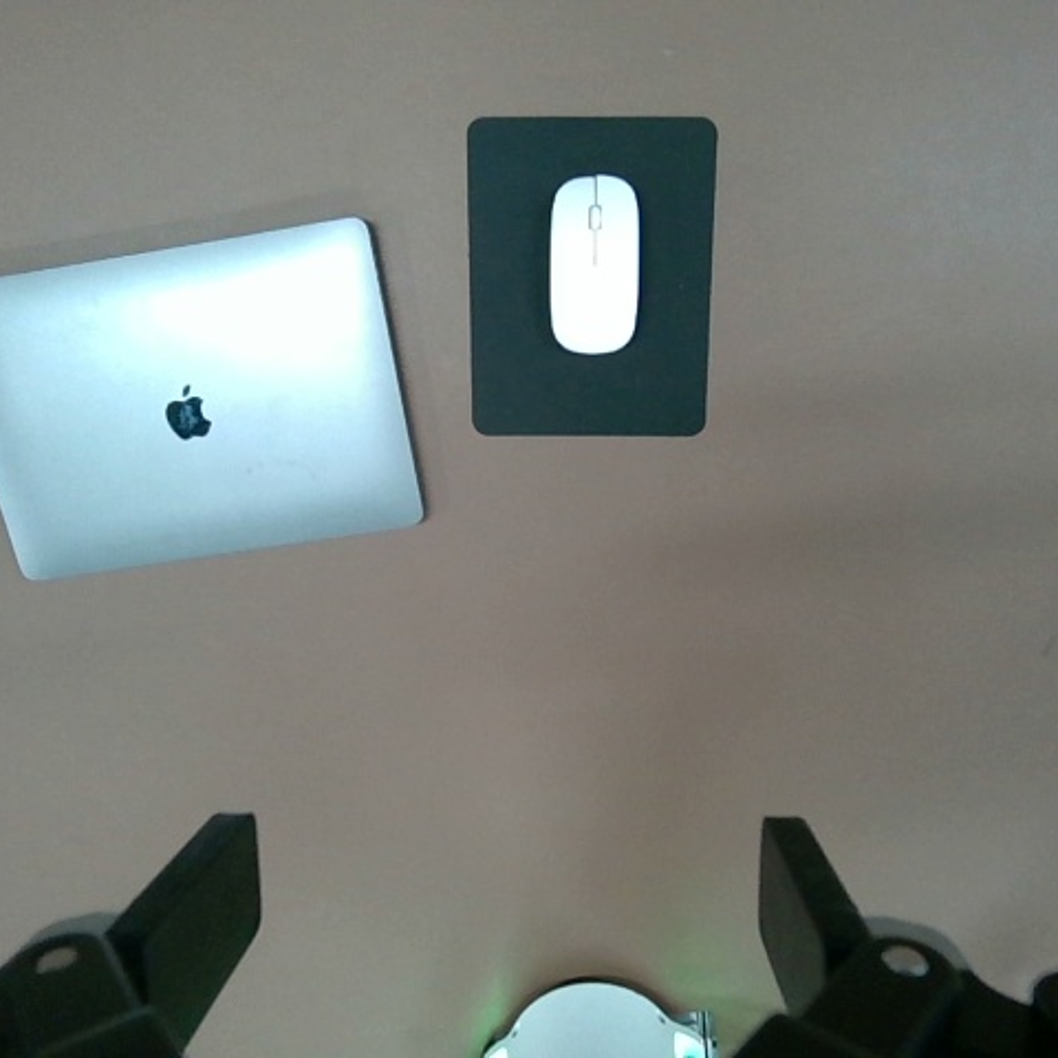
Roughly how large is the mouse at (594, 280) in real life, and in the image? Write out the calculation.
Actual size ≈ 11.4 cm
Opposite edges: (594, 175), (594, 353)
Size in the image = 353 − 175 = 178 px
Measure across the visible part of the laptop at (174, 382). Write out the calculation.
Actual size ≈ 21.1 cm
Opposite edges: (153, 253), (204, 555)
Size in the image = √((204 − 153)² + (555 − 253)²) = 306 px
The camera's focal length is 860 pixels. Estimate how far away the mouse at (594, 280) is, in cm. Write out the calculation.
Distance = focal length × actual size / size in the image = 860 × 11.4 / 178 = 55.1 cm
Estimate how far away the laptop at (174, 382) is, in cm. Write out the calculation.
Distance = focal length × actual size / size in the image = 860 × 21.1 / 306 = 59.3 cm
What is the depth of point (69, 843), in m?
0.69
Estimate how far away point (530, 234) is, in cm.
57.4
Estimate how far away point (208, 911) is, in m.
0.13
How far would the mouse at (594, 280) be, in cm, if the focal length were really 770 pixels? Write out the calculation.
Distance = focal length × actual size / size in the image = 770 × 11.4 / 178 = 49.3 cm
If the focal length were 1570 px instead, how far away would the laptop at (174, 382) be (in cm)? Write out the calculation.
Distance = focal length × actual size / size in the image = 1570 × 21.1 / 306 = 108.3 cm
